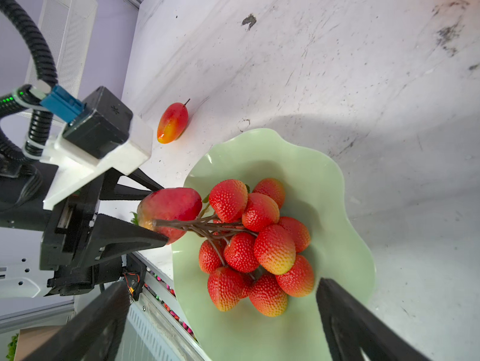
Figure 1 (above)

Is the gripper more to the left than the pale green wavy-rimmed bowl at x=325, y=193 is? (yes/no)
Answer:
Yes
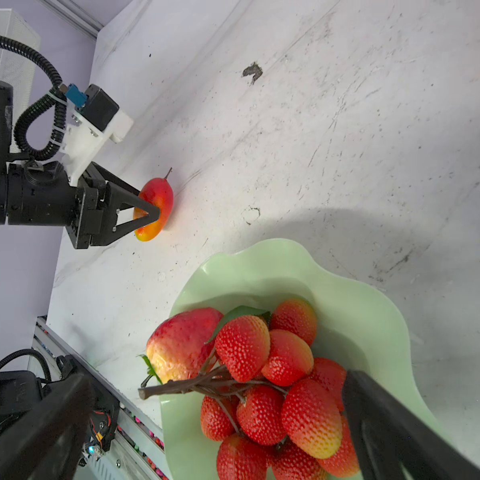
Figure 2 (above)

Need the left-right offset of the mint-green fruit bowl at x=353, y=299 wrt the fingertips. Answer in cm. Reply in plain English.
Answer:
The left/right gap between the gripper fingers and the mint-green fruit bowl at x=353, y=299 measures 9.2 cm to the right.
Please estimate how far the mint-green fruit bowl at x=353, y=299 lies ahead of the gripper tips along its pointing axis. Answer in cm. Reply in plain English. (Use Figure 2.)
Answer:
For the fingertips to be even with the mint-green fruit bowl at x=353, y=299, the arm must advance 7.4 cm.
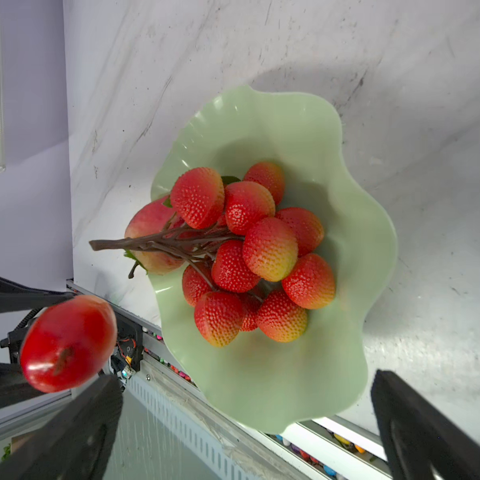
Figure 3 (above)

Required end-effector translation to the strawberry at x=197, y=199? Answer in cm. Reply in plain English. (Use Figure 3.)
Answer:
Expressed in the hand's own frame, the displacement to the strawberry at x=197, y=199 is 2.7 cm to the left, 2.7 cm up and 10.3 cm forward.
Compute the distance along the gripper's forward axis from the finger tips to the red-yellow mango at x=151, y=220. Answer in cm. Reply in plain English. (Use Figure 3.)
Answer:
Only counting the approach direction, the red-yellow mango at x=151, y=220 is forward of the fingertip plane by 14.9 cm.
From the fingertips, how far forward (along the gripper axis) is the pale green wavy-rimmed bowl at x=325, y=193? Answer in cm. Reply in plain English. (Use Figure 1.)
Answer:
Along the gripper's pointing direction, the pale green wavy-rimmed bowl at x=325, y=193 lies ahead of the fingertips by 8.4 cm.
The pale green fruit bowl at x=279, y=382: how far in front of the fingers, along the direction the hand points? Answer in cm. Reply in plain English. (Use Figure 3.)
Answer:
The pale green fruit bowl at x=279, y=382 lies ahead of the gripper tips, along the gripper axis, by 6.4 cm.
